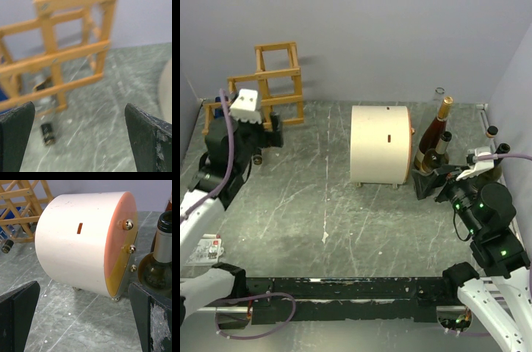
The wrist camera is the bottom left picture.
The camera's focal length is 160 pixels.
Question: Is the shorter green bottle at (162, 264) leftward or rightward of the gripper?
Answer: right

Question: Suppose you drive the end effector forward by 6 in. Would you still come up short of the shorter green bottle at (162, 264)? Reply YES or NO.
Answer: NO

